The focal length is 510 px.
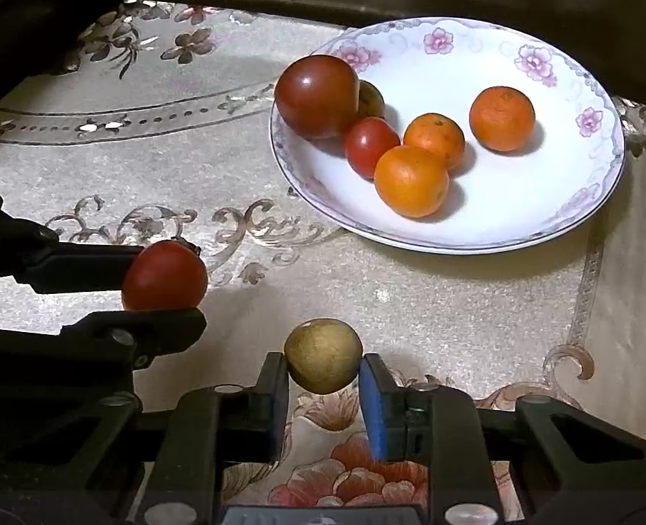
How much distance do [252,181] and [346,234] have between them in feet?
0.207

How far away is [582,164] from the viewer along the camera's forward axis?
0.759ft

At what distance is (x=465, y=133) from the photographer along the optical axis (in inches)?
10.49

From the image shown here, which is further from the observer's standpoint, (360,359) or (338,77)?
(338,77)

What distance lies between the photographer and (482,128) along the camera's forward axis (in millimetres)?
246

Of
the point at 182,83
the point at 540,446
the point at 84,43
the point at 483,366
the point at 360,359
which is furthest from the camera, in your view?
the point at 84,43

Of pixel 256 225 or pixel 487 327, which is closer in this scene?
pixel 487 327

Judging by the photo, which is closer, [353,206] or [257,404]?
[257,404]

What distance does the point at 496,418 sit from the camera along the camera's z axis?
8.9 cm

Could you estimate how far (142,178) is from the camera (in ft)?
0.917

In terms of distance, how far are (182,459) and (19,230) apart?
0.118 metres

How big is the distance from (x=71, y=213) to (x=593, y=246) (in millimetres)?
280

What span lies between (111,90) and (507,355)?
31.3 cm

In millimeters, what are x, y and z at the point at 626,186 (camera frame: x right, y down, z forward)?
(166, -40, 242)

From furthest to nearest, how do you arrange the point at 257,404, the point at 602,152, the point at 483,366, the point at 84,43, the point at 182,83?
the point at 84,43 > the point at 182,83 > the point at 602,152 > the point at 483,366 > the point at 257,404

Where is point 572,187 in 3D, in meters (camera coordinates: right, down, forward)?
(0.120, -0.035, 0.225)

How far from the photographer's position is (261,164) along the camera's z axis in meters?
0.278

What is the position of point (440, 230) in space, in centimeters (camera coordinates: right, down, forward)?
(5.4, -1.4, 23.1)

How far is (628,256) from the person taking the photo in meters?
0.218

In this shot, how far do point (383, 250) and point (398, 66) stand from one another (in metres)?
0.129

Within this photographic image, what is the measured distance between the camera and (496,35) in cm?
27.9

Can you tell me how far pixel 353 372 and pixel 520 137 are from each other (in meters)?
0.166

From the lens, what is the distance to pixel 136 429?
84 mm
